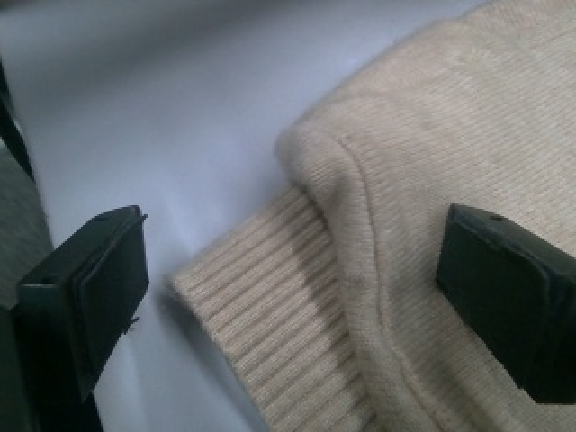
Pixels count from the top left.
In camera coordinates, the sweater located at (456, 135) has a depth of 10.5 centimetres.
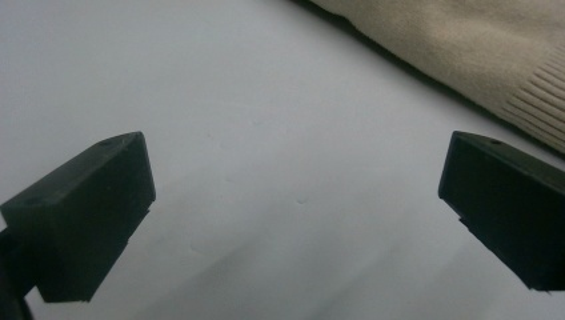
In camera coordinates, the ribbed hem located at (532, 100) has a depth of 14.7 centimetres.
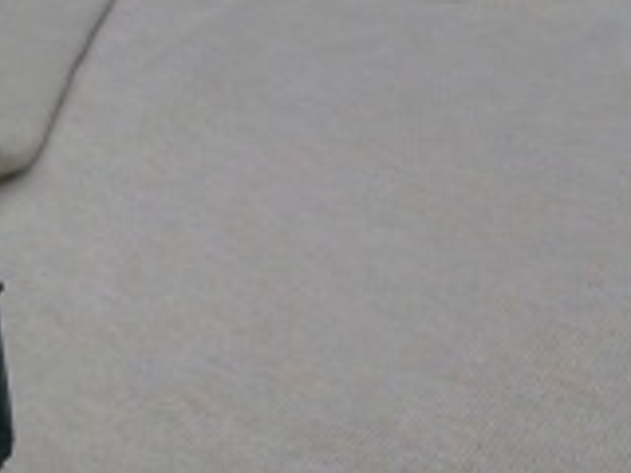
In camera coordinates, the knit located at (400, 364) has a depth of 19.0 centimetres.
